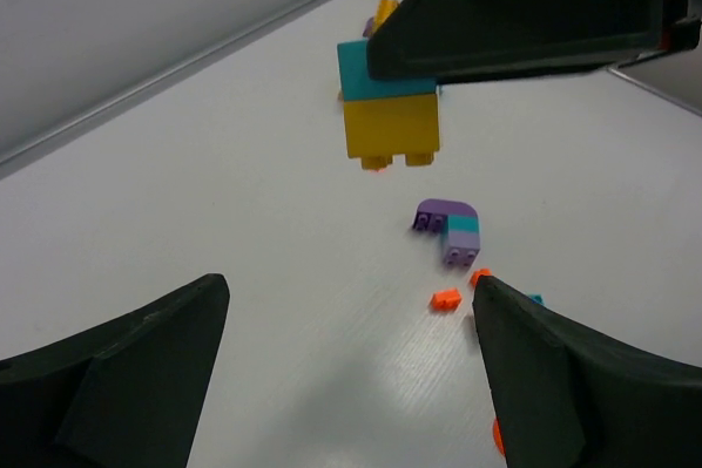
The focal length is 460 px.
<question>With one ping from a sonar on the camera, would it pick up the echo off the curved orange lego located at x=447, y=299 after the one off the yellow brick located at x=384, y=128?</question>
<answer>Yes.</answer>
<question>Sorting objects by depth in ascending order, with depth measured from the camera, which comes last, the yellow brick located at x=384, y=128 or the curved orange lego located at x=447, y=299?</question>
<answer>The curved orange lego.</answer>
<question>If you rotated this photo by 180 degrees, would the curved orange lego located at x=447, y=299 be the lower of the two, compared with the teal brick located at x=358, y=87?</question>
<answer>No.</answer>
<question>Under the convention that brightness falls off with distance from the lens in a depth image, which object shows up more dimly, the teal brick located at x=358, y=87 or the purple-teal lego located at x=460, y=245?</question>
<answer>The purple-teal lego.</answer>
